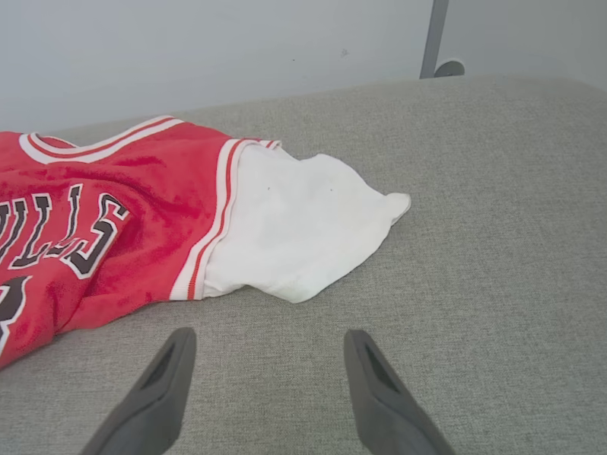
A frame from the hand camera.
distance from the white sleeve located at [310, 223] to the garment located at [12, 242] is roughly 0.205 m
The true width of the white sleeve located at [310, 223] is 0.086 m.
